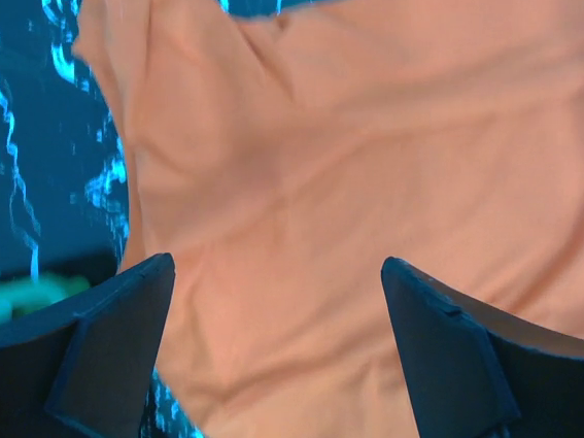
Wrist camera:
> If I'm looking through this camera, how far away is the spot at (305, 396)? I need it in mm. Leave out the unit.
323
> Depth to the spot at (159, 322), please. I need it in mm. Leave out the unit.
131
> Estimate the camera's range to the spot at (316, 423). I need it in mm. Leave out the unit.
326
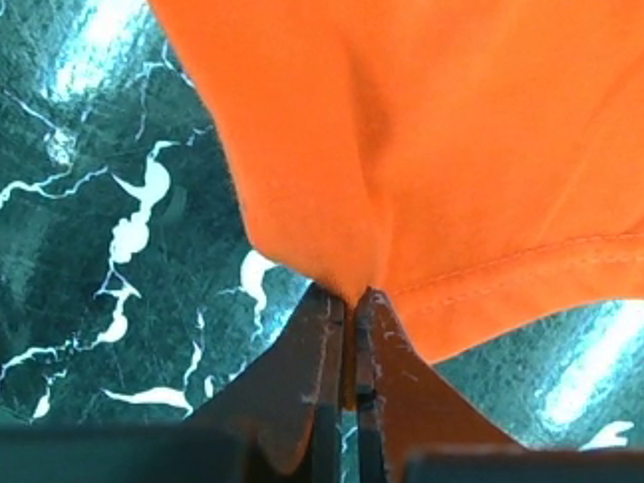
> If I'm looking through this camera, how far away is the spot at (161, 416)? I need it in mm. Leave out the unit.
216
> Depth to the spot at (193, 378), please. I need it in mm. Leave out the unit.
211
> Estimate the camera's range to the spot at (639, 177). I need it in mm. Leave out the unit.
178
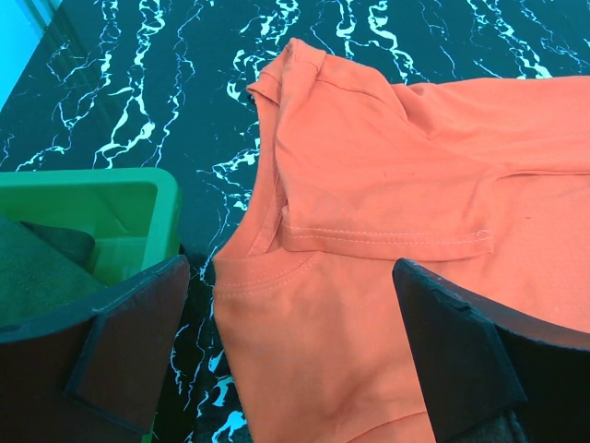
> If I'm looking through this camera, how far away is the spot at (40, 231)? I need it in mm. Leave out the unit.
211
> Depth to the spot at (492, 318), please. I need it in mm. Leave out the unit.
87
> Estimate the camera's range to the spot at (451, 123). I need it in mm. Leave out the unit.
294
